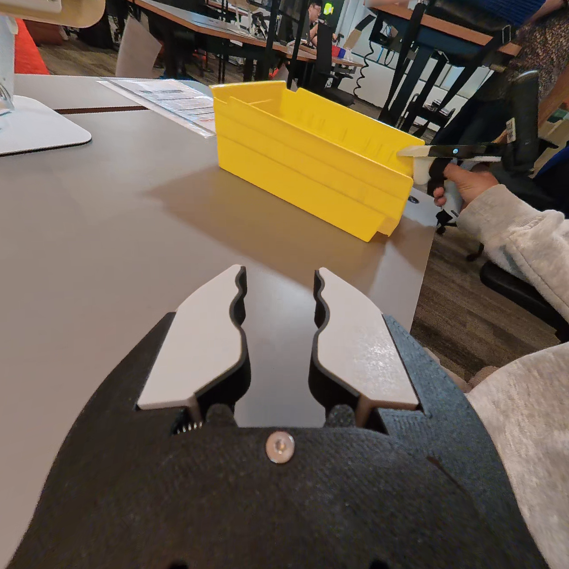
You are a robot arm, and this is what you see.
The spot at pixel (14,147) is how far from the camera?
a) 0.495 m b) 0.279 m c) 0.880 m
b)

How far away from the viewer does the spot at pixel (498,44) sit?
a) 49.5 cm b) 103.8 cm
b)

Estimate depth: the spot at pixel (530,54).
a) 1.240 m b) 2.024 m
a)

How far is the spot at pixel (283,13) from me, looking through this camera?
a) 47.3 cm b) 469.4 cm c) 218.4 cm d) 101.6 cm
d)

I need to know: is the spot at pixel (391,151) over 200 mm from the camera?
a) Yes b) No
a)

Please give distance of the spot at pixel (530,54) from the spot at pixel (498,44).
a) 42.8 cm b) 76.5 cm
a)

